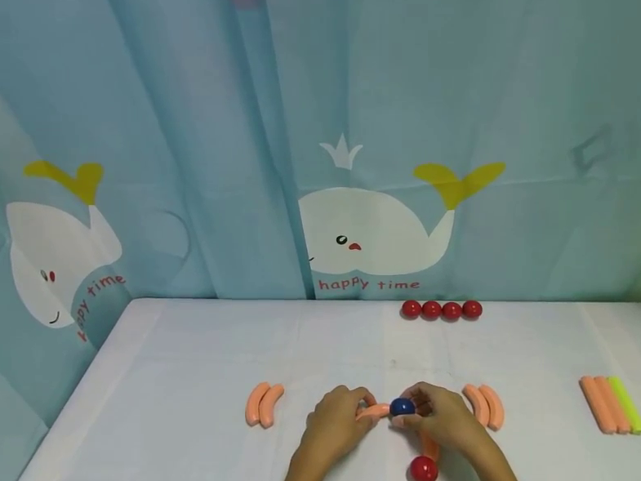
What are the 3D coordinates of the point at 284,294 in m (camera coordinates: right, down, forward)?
(-0.069, 0.115, 0.738)

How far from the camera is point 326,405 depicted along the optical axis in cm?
48.3

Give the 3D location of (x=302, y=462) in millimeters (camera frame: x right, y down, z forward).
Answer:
(-20, 272, 414)

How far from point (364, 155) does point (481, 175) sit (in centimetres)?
16.4

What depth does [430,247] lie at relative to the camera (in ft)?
2.028

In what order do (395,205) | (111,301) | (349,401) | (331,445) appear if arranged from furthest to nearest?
1. (111,301)
2. (395,205)
3. (349,401)
4. (331,445)

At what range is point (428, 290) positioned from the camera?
70.5cm

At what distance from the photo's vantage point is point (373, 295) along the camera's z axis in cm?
72.7

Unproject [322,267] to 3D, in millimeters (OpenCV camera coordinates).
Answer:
(4, 53, 668)

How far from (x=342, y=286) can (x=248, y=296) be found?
0.188m

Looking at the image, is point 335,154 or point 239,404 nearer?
point 335,154

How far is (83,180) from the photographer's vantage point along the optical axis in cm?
58.1

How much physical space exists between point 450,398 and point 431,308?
0.220 meters

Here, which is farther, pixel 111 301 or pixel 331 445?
pixel 111 301

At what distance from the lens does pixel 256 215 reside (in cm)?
59.3

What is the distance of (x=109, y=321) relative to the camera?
0.736m

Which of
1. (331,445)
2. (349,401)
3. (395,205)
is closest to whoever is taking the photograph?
(331,445)

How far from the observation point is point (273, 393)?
566 mm

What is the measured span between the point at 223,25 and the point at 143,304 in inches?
22.42

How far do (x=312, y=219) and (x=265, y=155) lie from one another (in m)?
0.121

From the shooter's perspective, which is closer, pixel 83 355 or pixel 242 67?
pixel 242 67

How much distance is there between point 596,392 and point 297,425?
0.434 meters

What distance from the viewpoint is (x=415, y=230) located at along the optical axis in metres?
0.586
